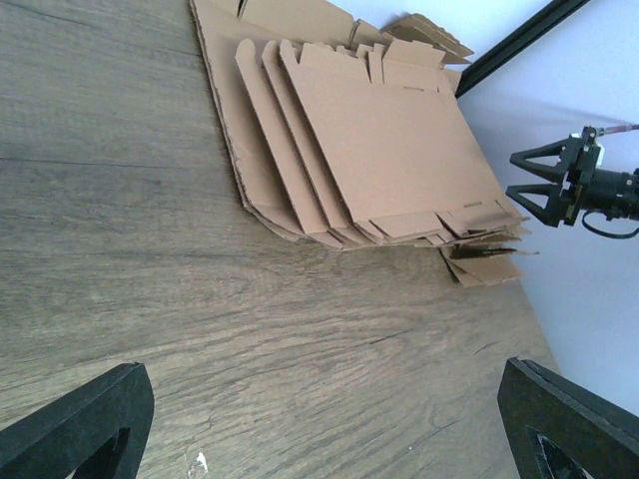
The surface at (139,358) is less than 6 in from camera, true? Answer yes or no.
no

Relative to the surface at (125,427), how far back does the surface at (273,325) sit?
9.4 in

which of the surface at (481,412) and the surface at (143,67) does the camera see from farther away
the surface at (481,412)

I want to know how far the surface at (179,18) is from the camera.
15.8 in

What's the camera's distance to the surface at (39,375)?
8.4 in

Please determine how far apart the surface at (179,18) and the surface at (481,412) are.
21.7 in

